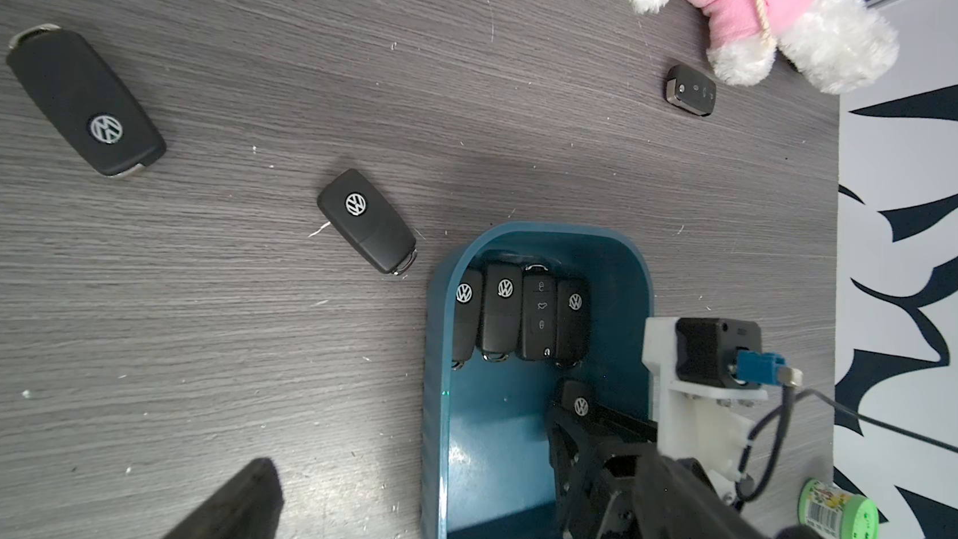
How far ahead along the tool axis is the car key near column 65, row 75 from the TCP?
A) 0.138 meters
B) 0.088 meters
A
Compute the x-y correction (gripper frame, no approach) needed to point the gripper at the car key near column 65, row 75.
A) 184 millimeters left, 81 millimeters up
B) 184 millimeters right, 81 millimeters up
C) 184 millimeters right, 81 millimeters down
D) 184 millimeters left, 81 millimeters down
A
